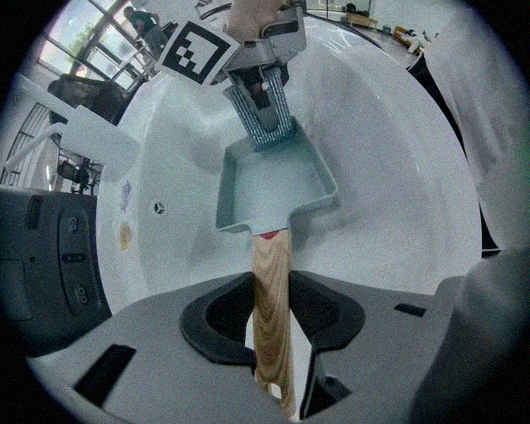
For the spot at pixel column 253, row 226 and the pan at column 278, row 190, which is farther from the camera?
the pan at column 278, row 190
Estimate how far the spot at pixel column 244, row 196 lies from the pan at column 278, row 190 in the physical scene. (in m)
0.060 metres
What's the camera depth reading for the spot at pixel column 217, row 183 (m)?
0.256 metres
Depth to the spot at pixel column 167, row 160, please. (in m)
0.167 metres
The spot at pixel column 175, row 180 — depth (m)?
0.179 metres
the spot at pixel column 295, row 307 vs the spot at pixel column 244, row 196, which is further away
the spot at pixel column 244, row 196
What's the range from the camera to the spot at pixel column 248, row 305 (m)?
0.095 metres
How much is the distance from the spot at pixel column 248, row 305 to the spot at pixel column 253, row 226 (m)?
0.082 metres
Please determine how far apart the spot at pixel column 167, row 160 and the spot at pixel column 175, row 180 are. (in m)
0.036 metres
